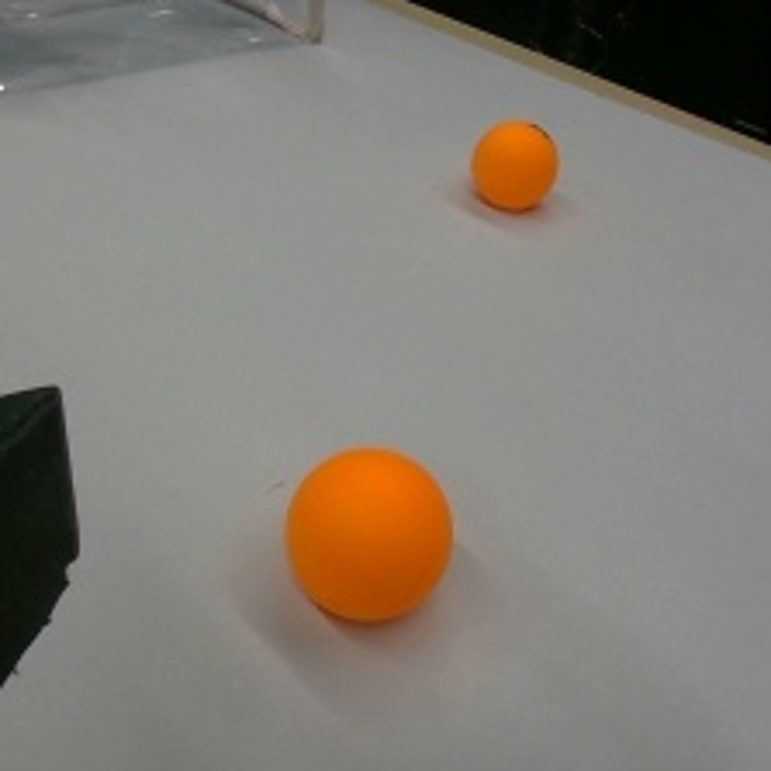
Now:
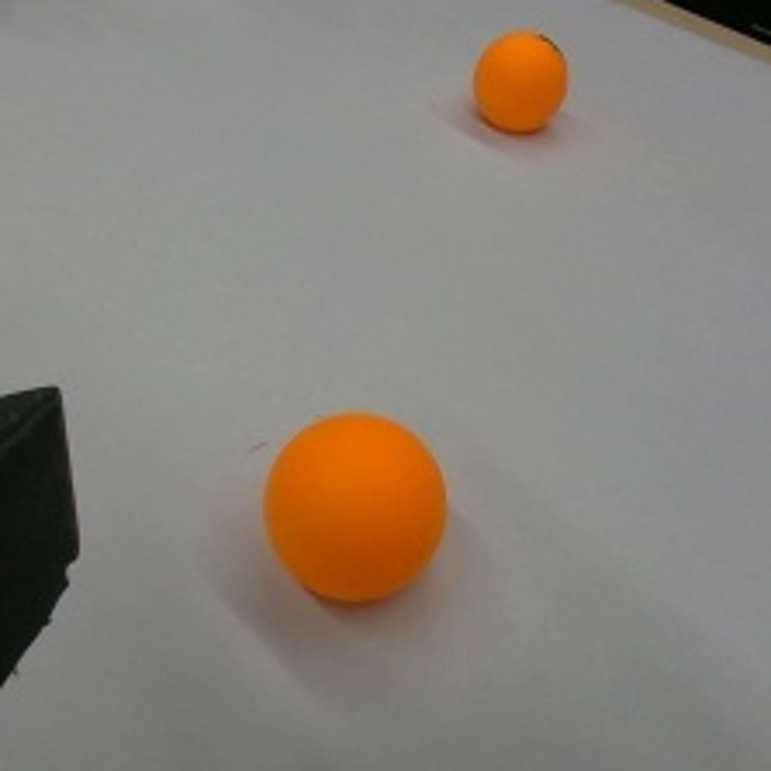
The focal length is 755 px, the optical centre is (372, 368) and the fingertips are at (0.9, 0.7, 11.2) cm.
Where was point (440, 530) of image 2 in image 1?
[447, 556]
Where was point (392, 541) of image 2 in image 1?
[403, 563]
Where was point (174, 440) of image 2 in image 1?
[195, 479]
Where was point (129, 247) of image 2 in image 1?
[153, 306]
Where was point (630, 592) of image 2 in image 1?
[628, 616]
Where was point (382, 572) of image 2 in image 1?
[393, 592]
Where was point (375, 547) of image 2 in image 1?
[386, 570]
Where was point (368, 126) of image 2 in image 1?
[375, 204]
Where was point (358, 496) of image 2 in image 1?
[372, 518]
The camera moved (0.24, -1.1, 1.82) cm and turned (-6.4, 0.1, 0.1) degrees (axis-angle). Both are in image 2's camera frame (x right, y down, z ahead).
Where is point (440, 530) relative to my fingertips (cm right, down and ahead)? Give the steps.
In image 1: (447, 556)
Lens distortion: small
Corrected for the turn = (447, 556) rotated by (6.4, -0.1, -0.1) degrees = (444, 468)
Shift in y = 468 - 530 = -62 px
Pixels from centre = 468 - 368 = 100 px
Depth = (focal length × move down - pixels from centre × move ahead) / shift = (755 × (-1.1) - 100 × 1.82) / (-62) = (-830.5 - 182) / (-62) = -1012.5 / (-62) = 16.3 cm
Right of the camera = (x - centre x) × depth / focal length = (440 - 372) × 16.3 / 755 = 1.5 cm
Down from the camera = (y - centre y) × depth / focal length = (530 - 368) × 16.3 / 755 = 3.5 cm
Offset = (right, down, depth) - fingertips = (1.5, 3.5, 16.3) - (0.9, 0.7, 11.2) = (0.6, 2.8, 5.1) cm
Between the fingers? no
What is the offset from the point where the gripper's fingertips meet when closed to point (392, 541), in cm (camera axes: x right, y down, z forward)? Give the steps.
In image 1: (403, 563)
Lens distortion: small
Corrected for the turn = (403, 563) rotated by (6.4, -0.1, -0.1) degrees = (401, 475)
Shift in y = 475 - 541 = -66 px
Pixels from centre = 475 - 368 = 107 px
Depth = (focal length × move down - pixels from centre × move ahead) / shift = (755 × (-1.1) - 107 × 1.82) / (-66) = (-830.5 - 194.74) / (-66) = -1025.24 / (-66) = 15.5 cm
Right of the camera = (x - centre x) × depth / focal length = (392 - 372) × 15.5 / 755 = 0.4 cm
Down from the camera = (y - centre y) × depth / focal length = (541 - 368) × 15.5 / 755 = 3.6 cm
Offset = (right, down, depth) - fingertips = (0.4, 3.6, 15.5) - (0.9, 0.7, 11.2) = (-0.5, 2.9, 4.3) cm
Between the fingers? no
